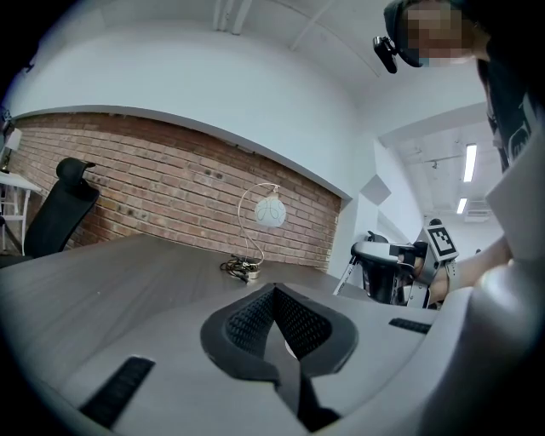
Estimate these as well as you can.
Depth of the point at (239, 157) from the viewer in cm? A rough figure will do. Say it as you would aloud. seventy-nine centimetres
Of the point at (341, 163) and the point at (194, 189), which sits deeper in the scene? the point at (341, 163)
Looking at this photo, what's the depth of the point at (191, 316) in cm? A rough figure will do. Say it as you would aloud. nineteen centimetres
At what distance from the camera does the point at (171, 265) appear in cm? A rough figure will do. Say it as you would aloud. thirty-six centimetres
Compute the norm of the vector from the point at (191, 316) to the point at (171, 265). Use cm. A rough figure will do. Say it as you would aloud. twenty-five centimetres
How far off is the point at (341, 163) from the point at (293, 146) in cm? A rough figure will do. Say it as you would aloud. fifty-one centimetres
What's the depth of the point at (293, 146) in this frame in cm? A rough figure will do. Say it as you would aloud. eighty-one centimetres
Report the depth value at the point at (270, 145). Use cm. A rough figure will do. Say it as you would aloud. seventy-four centimetres
